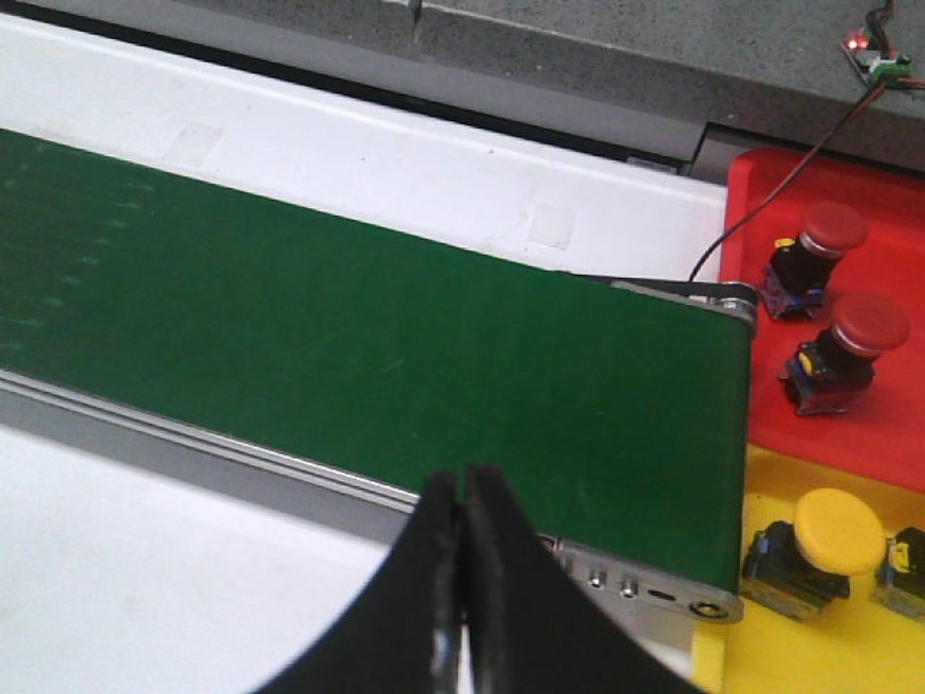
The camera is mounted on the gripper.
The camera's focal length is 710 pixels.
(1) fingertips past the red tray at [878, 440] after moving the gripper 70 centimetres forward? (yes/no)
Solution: Yes.
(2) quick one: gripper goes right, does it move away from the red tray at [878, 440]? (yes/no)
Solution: No.
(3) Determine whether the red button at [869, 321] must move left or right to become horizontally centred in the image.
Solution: Left.
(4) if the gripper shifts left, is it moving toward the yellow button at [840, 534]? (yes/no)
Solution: No.
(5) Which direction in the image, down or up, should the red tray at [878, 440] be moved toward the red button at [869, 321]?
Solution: Up.
